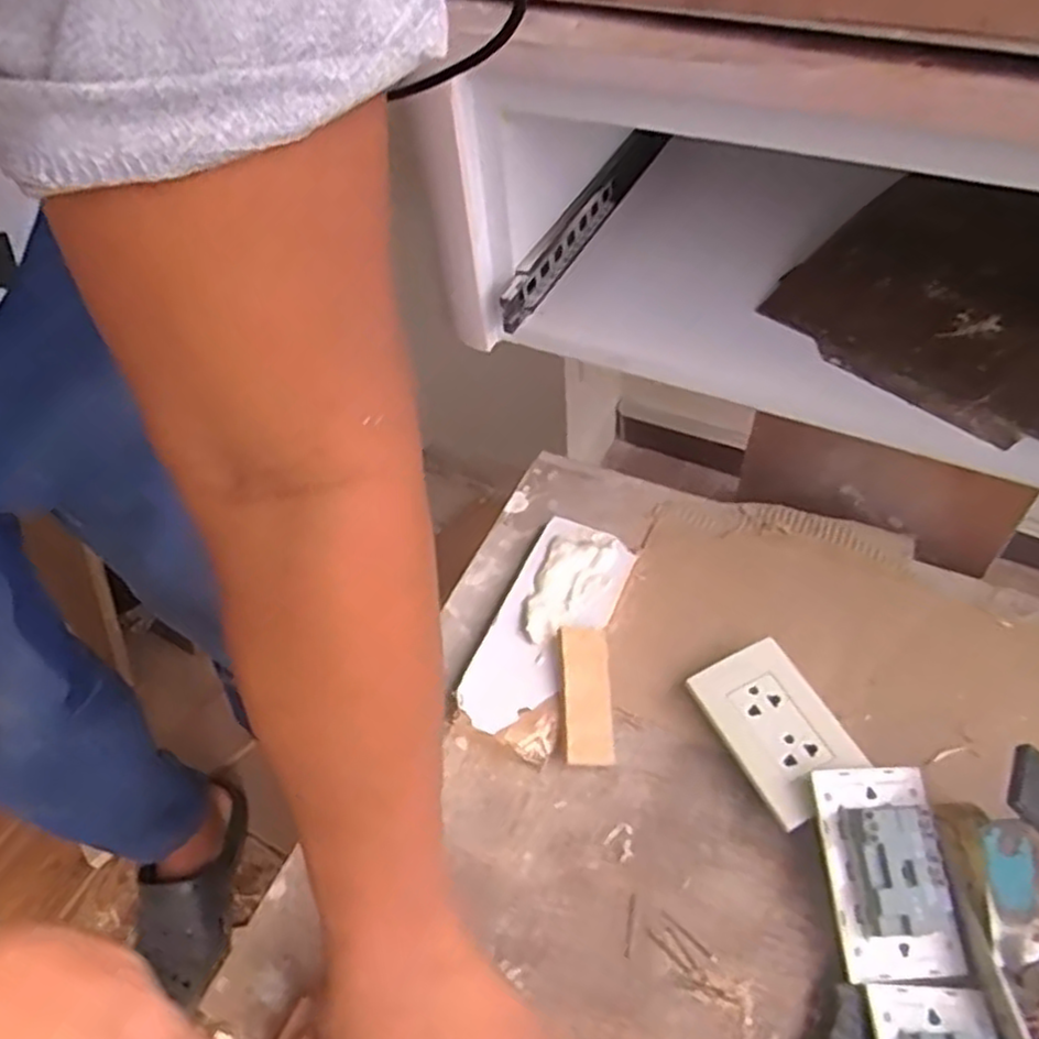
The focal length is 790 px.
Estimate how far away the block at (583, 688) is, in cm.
56.3
